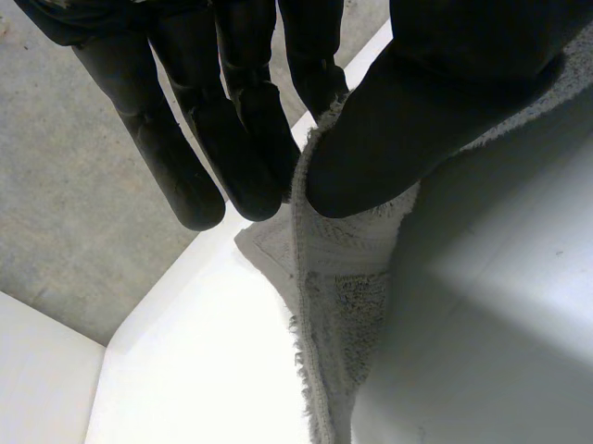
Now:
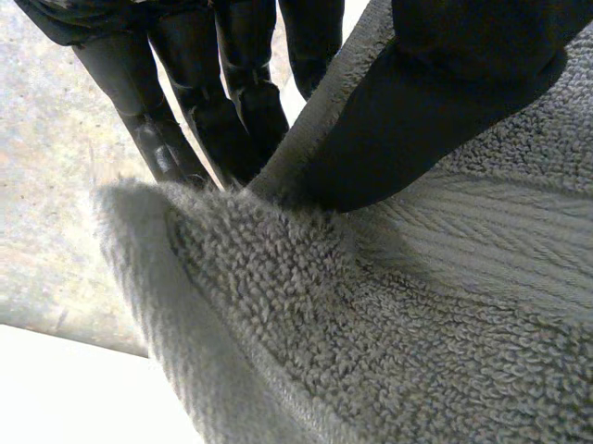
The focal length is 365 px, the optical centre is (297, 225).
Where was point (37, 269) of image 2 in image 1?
[33, 246]
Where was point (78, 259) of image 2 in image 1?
[70, 245]
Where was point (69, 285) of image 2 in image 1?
[56, 266]
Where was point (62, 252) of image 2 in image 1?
[59, 236]
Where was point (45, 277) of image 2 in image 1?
[38, 254]
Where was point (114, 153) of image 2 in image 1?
[124, 165]
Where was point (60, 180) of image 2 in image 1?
[75, 178]
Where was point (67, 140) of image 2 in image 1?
[90, 147]
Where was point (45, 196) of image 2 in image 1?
[59, 187]
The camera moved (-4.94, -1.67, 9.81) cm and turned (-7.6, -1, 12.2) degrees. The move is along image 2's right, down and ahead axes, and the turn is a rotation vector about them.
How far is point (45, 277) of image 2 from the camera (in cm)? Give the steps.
Same point in image 1: (38, 254)
Lens distortion: small
Corrected for the turn = (38, 254) rotated by (7.6, 1, -12.2) degrees = (57, 258)
Shift in y = 258 - 277 = -19 px
Pixels from centre = 258 - 225 = 33 px
Depth = (focal length * move down - pixels from centre * move ahead) / shift = (365 * (-1.67) - 33 * 9.81) / (-19) = (-609.55 - 323.73) / (-19) = -933.28 / (-19) = 49.1 cm
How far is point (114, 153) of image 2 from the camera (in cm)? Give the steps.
Same point in image 1: (124, 165)
Lens distortion: small
Corrected for the turn = (124, 165) rotated by (7.6, 1, -12.2) degrees = (114, 153)
Shift in x = 114 - 114 = 0 px, too small to triangulate
Estimated depth ~ 49.6 cm
